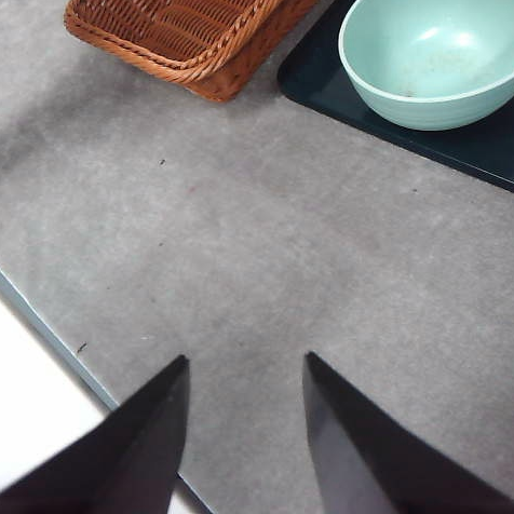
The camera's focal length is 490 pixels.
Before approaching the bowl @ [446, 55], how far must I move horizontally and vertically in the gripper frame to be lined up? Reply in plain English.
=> Aligning the claw with the bowl @ [446, 55] in gripper coordinates takes 141 mm to the right and 77 mm up.
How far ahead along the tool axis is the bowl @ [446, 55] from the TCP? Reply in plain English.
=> The gripper's remaining advance to be level with the bowl @ [446, 55] is 264 mm.
